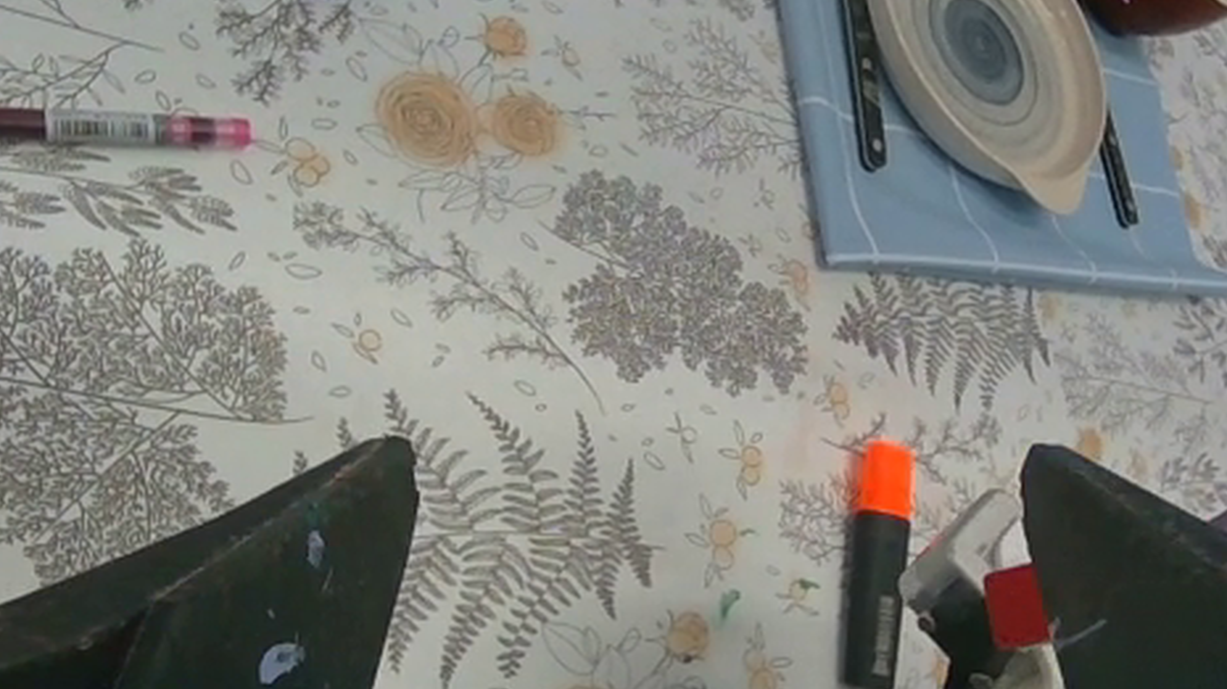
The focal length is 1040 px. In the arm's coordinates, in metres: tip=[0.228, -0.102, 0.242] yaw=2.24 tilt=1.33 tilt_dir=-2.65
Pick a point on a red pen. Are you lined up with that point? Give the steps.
Red pen: pixel (46, 122)
Where the gripper would land if lowered straight down: (290, 629)
Error right in the image ≈ -0.098 m
Error up in the image ≈ 0.139 m
Image right, in the arm's axes = (cos(yaw), sin(yaw)) = (cos(2.24), sin(2.24)) = (-0.620, 0.784)
Image up, in the arm's axes = (-sin(yaw), cos(yaw)) = (-0.784, -0.620)
Move = error right * image right + error up * image up = -0.098 * (-0.620, 0.784) + 0.139 * (-0.784, -0.620) = (-0.048, -0.163) m
New position = tip + move = (0.228, -0.102) + (-0.048, -0.163) = (0.180, -0.265) m
Distance to move = sqrt((-0.048)^2 + (-0.163)^2) = 0.170 m
Lined up (within 0.02 m)? 0.170 >= 0.02, so no
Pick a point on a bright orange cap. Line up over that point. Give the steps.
Bright orange cap: pixel (890, 465)
Where the gripper would land if lowered straight down: (290, 629)
Error right in the image ≈ 0.236 m
Error up in the image ≈ 0.089 m
Image right, in the arm's axes = (cos(yaw), sin(yaw)) = (cos(2.24), sin(2.24)) = (-0.620, 0.784)
Image up, in the arm's axes = (-sin(yaw), cos(yaw)) = (-0.784, -0.620)
Move = error right * image right + error up * image up = 0.236 * (-0.620, 0.784) + 0.089 * (-0.784, -0.620) = (-0.216, 0.130) m
New position = tip + move = (0.228, -0.102) + (-0.216, 0.130) = (0.012, 0.028) m
Distance to move = sqrt((-0.216)^2 + 0.130^2) = 0.252 m
Lined up to begin with (within 0.02 m)? 0.252 >= 0.02, so no
